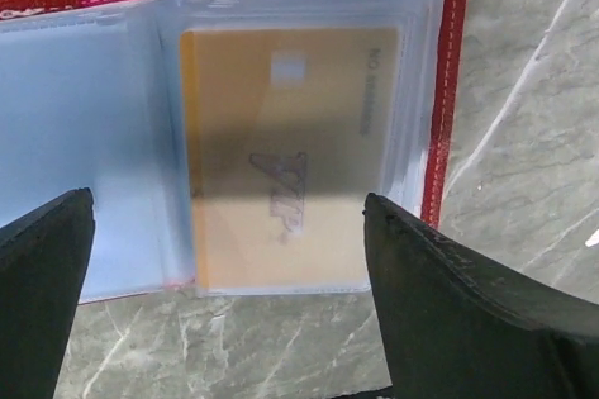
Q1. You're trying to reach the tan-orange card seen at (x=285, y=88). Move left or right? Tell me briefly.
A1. Hmm, right.

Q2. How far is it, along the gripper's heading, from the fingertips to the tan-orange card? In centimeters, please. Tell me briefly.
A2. 1.6 cm.

